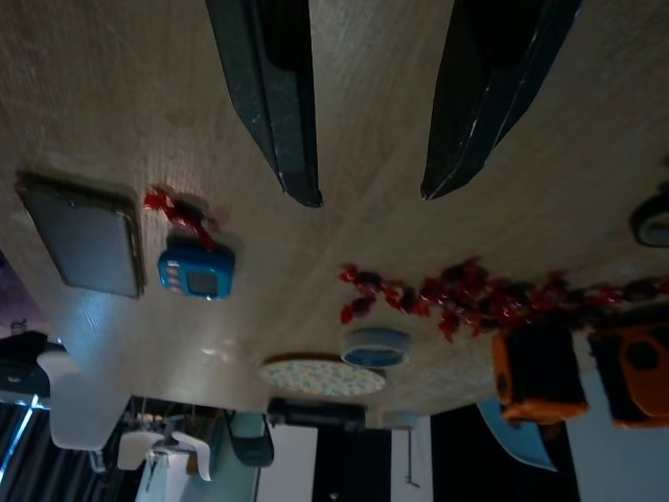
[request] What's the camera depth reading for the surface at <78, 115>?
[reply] 23.2 cm
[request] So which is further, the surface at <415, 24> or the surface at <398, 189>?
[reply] The surface at <398, 189>
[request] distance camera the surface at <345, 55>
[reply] 19.0 cm
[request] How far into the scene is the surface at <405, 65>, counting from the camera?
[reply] 19.2 cm
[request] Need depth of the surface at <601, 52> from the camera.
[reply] 18.1 cm
